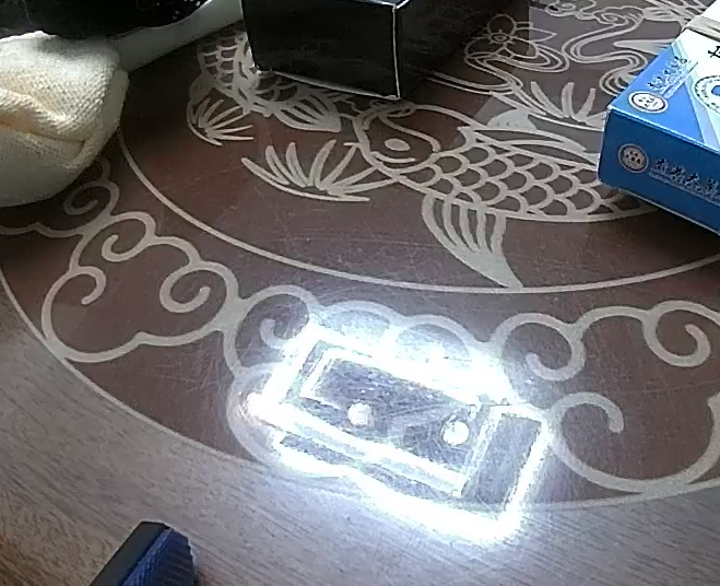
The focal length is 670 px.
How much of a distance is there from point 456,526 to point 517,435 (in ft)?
0.07

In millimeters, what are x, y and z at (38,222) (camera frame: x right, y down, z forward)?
(-99, -22, 189)

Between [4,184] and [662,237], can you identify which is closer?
[662,237]

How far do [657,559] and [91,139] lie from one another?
0.578 feet

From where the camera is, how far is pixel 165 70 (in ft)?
0.77

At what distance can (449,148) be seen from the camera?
18.3 cm

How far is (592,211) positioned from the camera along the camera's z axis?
16.1cm

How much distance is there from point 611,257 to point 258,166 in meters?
0.10

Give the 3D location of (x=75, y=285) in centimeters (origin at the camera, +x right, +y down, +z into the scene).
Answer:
(-7.6, -0.3, 16.9)

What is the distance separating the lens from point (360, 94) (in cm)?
20.5

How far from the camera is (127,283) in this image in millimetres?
166

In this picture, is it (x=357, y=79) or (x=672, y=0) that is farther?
(x=672, y=0)

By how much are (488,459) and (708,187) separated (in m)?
0.08

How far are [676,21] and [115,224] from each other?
211mm

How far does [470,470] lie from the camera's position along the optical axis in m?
0.12

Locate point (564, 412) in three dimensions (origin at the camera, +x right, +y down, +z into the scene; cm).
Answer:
(4.0, 2.4, 12.7)

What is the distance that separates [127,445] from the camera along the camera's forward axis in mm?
136

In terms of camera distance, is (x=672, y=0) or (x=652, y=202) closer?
(x=652, y=202)

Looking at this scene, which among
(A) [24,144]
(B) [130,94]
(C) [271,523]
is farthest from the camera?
(B) [130,94]

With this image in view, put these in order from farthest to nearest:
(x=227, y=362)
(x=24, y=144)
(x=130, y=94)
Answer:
(x=130, y=94) > (x=24, y=144) > (x=227, y=362)

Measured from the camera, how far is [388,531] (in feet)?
0.38

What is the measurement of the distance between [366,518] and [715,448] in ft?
0.23

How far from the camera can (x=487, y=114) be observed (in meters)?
0.19
